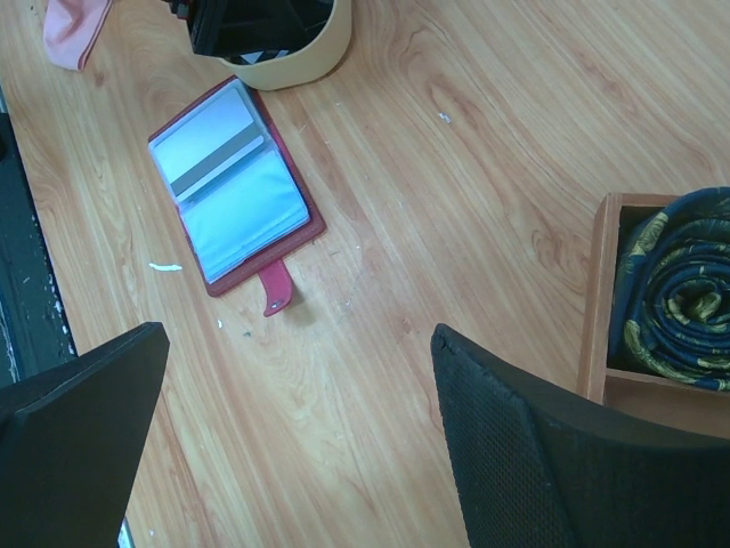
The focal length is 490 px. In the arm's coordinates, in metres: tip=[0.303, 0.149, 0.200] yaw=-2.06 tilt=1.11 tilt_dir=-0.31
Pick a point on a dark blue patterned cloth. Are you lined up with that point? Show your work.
Dark blue patterned cloth: pixel (705, 324)
Spot straight below the gripper: (398, 357)
Gap right in the picture ≈ 0.153 m
Gap up in the picture ≈ 0.012 m
Picture right, in the arm's axes = (cos(yaw), sin(yaw)) = (cos(-2.06), sin(-2.06)) = (-0.470, -0.883)
Picture up, in the arm's axes = (-sin(yaw), cos(yaw)) = (0.883, -0.470)
Move = gap right × picture right + gap up × picture up = 0.153 × (-0.470, -0.883) + 0.012 × (0.883, -0.470) = (-0.061, -0.141) m
New position = tip + move = (0.303, 0.149) + (-0.061, -0.141) = (0.242, 0.008) m
Length of the move = √((-0.061)² + (-0.141)²) = 0.154 m
Lined up (within 0.02 m)? 0.154 ≥ 0.02, so no
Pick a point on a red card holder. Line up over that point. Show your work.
Red card holder: pixel (265, 263)
Spot straight below the gripper: (398, 357)
Gap right in the picture ≈ -0.096 m
Gap up in the picture ≈ 0.069 m
Picture right, in the arm's axes = (cos(yaw), sin(yaw)) = (cos(-2.06), sin(-2.06)) = (-0.470, -0.883)
Picture up, in the arm's axes = (-sin(yaw), cos(yaw)) = (0.883, -0.470)
Move = gap right × picture right + gap up × picture up = -0.096 × (-0.470, -0.883) + 0.069 × (0.883, -0.470) = (0.106, 0.052) m
New position = tip + move = (0.303, 0.149) + (0.106, 0.052) = (0.409, 0.201) m
Length of the move = √(0.106² + 0.052²) = 0.118 m
Lined up before the move (within 0.02 m)? 0.118 ≥ 0.02, so no
